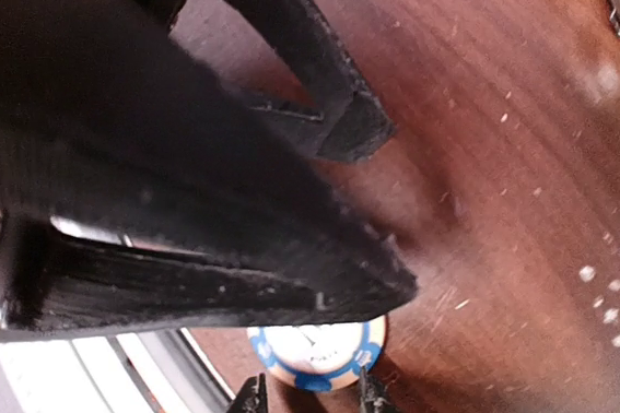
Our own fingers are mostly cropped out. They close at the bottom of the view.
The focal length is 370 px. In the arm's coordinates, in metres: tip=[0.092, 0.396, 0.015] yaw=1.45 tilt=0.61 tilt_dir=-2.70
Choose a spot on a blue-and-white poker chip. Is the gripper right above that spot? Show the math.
Blue-and-white poker chip: at (320, 357)
Spot straight below the gripper: (317, 386)
Gap right in the picture ≈ 0.001 m
Gap up in the picture ≈ 0.009 m
Picture right, in the arm's axes = (cos(yaw), sin(yaw)) = (cos(1.45), sin(1.45)) = (0.121, 0.993)
Picture up, in the arm's axes = (-sin(yaw), cos(yaw)) = (-0.993, 0.121)
Move = gap right * picture right + gap up * picture up = 0.001 * (0.121, 0.993) + 0.009 * (-0.993, 0.121) = (-0.009, 0.002) m
New position = tip + move = (0.092, 0.396) + (-0.009, 0.002) = (0.083, 0.398) m
Length of the move = sqrt((-0.009)^2 + 0.002^2) = 0.009 m
Lined up (within 0.02 m)? 0.009 < 0.02, so yes
